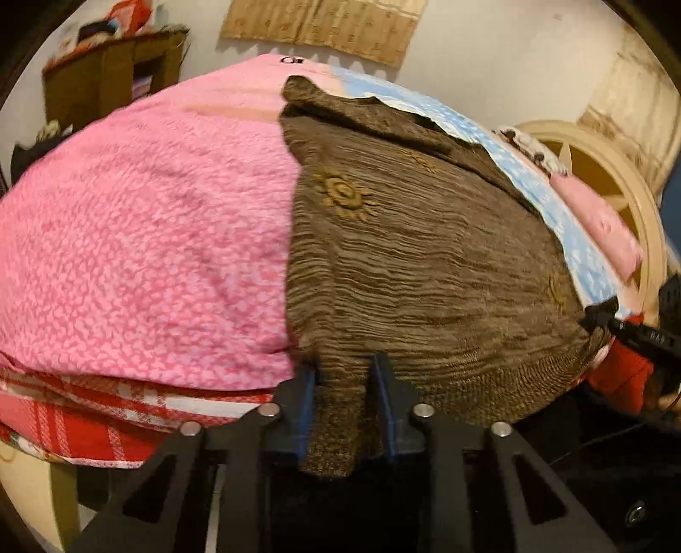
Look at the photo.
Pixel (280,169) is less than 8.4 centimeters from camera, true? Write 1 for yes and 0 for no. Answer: 0
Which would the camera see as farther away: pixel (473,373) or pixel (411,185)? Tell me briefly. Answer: Seen from the camera, of pixel (473,373) and pixel (411,185) the further one is pixel (411,185).
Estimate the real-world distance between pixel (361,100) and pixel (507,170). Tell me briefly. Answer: A string stretched from pixel (361,100) to pixel (507,170) would measure 44 centimeters.
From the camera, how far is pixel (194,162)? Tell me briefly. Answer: The depth of pixel (194,162) is 15 centimeters.
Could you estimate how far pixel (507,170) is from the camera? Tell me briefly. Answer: Pixel (507,170) appears at a camera distance of 55 centimeters.
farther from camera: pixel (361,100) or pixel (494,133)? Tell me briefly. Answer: When pixel (361,100) and pixel (494,133) are compared by camera distance, the farther is pixel (494,133).
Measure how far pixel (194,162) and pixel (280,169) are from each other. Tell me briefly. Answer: The vector from pixel (194,162) to pixel (280,169) has a length of 7 centimeters.
